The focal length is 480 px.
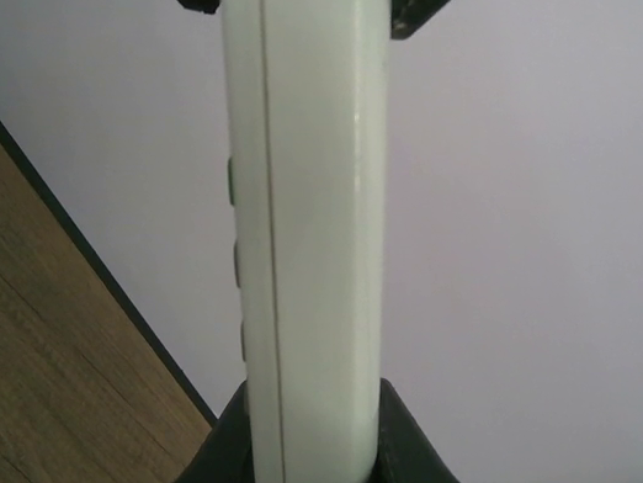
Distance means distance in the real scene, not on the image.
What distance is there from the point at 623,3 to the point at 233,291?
0.422 m

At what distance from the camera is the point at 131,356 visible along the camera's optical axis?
43.1 centimetres

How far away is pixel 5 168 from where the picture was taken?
382 mm

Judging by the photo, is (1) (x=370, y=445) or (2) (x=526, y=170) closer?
(1) (x=370, y=445)

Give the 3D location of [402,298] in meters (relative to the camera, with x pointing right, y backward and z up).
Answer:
(0.081, -0.482, -0.057)

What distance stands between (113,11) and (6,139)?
144 mm

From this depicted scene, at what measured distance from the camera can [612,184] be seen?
1.408ft

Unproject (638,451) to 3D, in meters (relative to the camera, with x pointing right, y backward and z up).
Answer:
(0.374, -0.557, -0.247)

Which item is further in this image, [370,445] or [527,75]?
[527,75]

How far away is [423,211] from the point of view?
0.445m

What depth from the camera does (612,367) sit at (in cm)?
51.0

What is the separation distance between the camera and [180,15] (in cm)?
38.4

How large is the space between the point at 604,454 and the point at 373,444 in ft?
2.082

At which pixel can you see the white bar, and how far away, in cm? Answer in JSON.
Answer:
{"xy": [308, 185], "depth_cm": 4.6}

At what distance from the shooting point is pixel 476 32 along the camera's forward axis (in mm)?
382

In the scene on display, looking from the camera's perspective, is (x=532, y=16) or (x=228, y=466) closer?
(x=228, y=466)

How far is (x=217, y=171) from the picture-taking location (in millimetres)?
435
